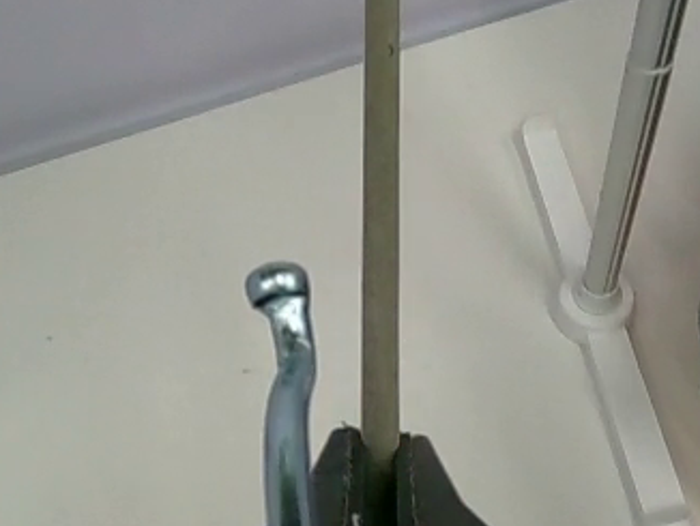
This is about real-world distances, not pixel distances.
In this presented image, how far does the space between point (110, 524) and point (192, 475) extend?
0.063 metres

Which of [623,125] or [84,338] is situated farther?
[84,338]

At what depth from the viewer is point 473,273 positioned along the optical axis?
0.657 meters

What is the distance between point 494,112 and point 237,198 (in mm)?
239

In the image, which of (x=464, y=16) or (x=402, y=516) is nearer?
(x=402, y=516)

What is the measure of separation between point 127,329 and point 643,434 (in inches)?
15.42

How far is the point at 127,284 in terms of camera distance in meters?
0.683

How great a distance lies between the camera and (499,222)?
0.684 metres

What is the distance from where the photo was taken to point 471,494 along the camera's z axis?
555 millimetres

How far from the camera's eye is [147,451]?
0.597 meters

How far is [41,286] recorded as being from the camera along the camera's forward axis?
69.0cm

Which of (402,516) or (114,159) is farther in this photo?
(114,159)

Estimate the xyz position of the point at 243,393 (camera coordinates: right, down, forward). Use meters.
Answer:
(-0.078, 0.097, 0.617)

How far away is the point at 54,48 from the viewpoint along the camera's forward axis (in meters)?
0.719

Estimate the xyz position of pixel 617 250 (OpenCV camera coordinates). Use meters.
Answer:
(0.176, -0.008, 0.545)

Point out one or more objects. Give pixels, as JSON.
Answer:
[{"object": "hanger", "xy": [381, 147]}]

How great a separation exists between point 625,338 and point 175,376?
334 mm

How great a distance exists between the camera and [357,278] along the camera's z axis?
0.665m
